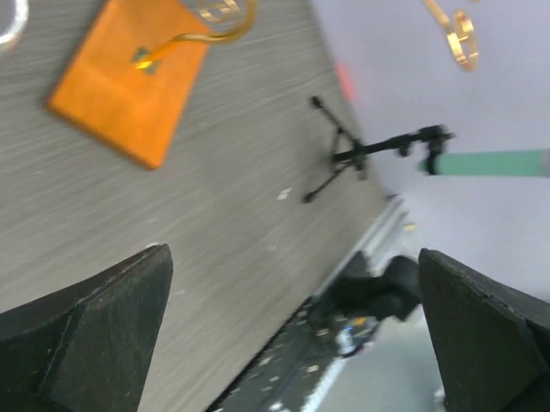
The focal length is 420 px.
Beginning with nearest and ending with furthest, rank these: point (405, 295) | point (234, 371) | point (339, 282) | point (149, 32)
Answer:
point (149, 32), point (234, 371), point (405, 295), point (339, 282)

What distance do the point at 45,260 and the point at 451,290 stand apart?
37.3 cm

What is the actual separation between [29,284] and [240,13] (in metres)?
0.47

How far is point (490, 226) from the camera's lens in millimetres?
812

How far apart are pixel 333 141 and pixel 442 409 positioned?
24.73 inches

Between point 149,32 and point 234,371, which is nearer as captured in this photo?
point 149,32

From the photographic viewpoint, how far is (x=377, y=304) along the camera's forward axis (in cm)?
60.0

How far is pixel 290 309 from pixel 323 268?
10.2cm

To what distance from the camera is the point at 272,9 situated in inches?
27.13

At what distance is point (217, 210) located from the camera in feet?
1.76

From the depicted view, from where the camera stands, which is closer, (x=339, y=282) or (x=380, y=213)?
(x=339, y=282)

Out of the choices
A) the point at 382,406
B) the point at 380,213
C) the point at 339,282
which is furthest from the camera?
the point at 380,213

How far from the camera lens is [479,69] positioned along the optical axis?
701 mm

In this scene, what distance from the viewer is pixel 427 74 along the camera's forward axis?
755 millimetres

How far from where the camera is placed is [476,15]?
2.190ft

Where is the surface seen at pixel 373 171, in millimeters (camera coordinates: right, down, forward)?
(203, -70, 848)

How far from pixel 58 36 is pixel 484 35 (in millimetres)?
627

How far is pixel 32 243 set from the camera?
0.38m

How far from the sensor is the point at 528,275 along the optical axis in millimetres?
809

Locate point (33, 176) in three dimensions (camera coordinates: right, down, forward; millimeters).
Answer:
(-216, -26, 390)

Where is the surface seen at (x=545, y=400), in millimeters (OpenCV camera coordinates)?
(46, 33, 69)

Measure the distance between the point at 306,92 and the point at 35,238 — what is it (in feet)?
1.59

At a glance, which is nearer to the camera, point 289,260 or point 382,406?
point 289,260
